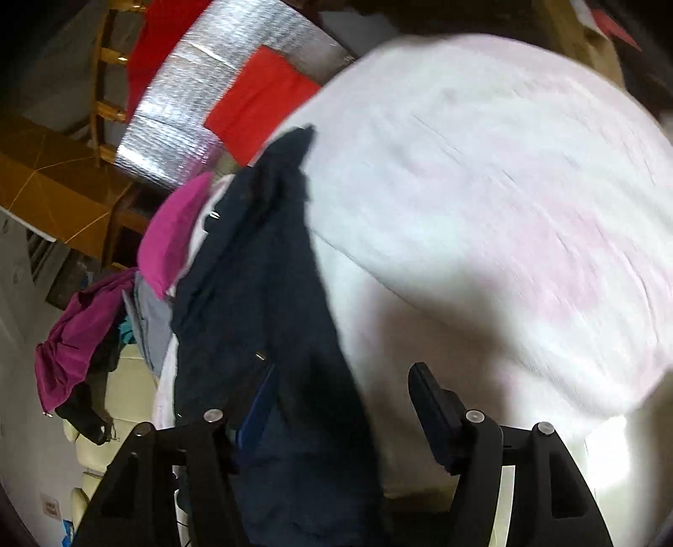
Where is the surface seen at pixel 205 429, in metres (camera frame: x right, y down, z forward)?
(-0.043, 0.043, 0.066)

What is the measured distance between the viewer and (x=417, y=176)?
0.176 m

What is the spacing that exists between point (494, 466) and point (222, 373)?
27.5cm

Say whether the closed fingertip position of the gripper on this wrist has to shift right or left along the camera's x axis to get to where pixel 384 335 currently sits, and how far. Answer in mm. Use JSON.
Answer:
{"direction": "right", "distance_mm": 25}

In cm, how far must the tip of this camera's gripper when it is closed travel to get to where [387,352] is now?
3.3

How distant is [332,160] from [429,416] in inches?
11.40

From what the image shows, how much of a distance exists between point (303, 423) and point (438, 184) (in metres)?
0.187

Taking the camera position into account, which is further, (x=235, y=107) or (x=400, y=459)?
(x=235, y=107)

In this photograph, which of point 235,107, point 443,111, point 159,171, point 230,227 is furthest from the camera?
point 159,171

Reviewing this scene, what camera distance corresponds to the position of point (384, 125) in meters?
0.239

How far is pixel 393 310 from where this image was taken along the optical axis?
0.154 metres

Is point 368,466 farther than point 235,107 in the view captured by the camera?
No

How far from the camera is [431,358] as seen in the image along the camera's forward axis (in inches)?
5.15

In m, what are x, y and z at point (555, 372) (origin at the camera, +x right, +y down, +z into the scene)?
(0.105, 0.037, 0.089)

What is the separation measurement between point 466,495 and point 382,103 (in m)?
0.366

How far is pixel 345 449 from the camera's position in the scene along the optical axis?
0.139m

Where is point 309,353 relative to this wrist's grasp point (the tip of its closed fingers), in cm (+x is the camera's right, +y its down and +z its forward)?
(-2.3, 0.4, 4.9)

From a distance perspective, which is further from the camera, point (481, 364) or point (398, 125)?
point (398, 125)

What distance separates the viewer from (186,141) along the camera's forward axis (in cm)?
81.7

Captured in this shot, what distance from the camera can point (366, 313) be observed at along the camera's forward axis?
165mm

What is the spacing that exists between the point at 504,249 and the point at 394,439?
0.125 m

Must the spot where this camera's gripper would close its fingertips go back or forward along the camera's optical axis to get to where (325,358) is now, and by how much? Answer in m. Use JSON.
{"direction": "forward", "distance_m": 0.042}

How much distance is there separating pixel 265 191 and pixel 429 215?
226 mm

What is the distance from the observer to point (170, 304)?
2.503 ft

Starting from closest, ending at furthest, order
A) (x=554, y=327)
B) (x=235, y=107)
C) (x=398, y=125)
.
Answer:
(x=554, y=327) → (x=398, y=125) → (x=235, y=107)

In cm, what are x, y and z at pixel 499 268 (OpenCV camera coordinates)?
(8.5, -1.5, 11.9)

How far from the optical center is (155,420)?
0.618m
